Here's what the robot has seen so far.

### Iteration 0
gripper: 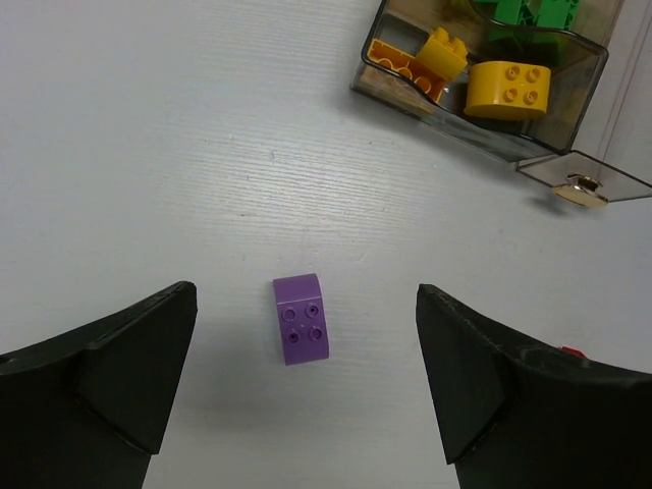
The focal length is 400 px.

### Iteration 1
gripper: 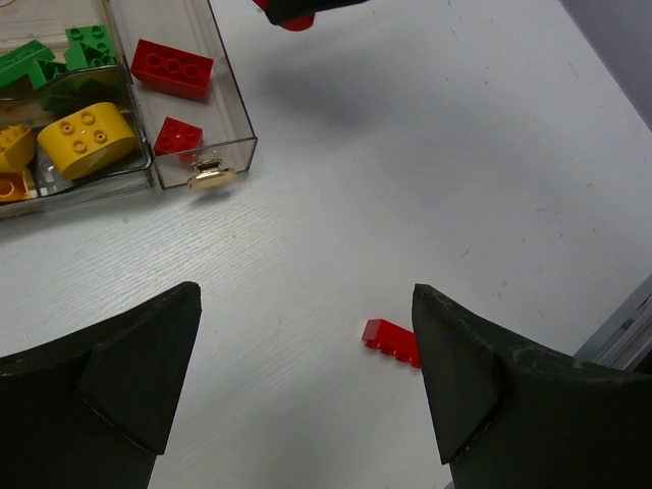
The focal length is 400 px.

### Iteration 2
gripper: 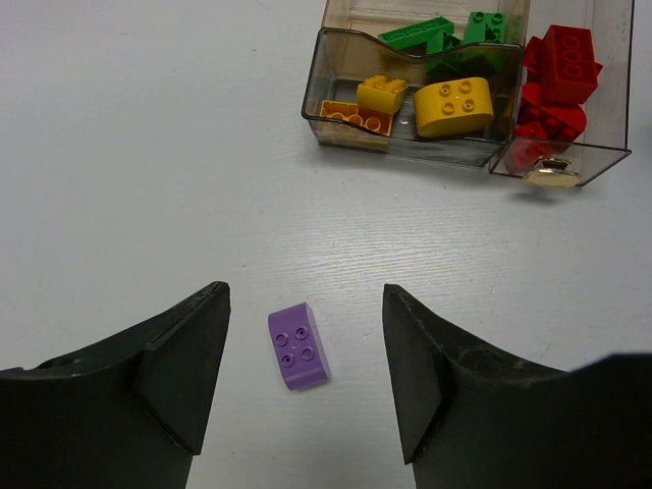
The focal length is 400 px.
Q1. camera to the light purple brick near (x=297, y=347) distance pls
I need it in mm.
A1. Somewhere near 299 mm.

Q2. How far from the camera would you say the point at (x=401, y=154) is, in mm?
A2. 357 mm from the camera.

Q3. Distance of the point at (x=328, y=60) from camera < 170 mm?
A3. Nope.

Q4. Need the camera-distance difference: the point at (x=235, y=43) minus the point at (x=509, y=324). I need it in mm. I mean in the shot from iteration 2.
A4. Roughly 95 mm farther from the camera.

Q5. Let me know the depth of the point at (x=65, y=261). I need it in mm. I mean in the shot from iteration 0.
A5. Maybe 290 mm.

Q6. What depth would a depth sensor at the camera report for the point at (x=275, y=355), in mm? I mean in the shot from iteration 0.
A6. It's about 309 mm away.

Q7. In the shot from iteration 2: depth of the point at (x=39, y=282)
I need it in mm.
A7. 383 mm.

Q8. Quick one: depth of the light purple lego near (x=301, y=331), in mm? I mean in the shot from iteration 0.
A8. The light purple lego near (x=301, y=331) sits about 273 mm away.

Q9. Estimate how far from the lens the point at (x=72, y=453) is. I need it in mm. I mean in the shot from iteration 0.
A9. Maybe 77 mm.

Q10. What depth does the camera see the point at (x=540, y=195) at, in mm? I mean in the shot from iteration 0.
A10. Around 343 mm.

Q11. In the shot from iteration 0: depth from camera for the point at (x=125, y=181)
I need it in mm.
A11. Estimated at 297 mm.

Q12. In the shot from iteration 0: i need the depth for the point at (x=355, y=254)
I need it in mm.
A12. The point at (x=355, y=254) sits about 319 mm away.

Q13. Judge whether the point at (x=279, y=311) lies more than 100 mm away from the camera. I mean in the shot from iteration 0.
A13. Yep.

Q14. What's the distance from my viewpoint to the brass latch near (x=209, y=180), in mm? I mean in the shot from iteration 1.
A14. Approximately 321 mm.

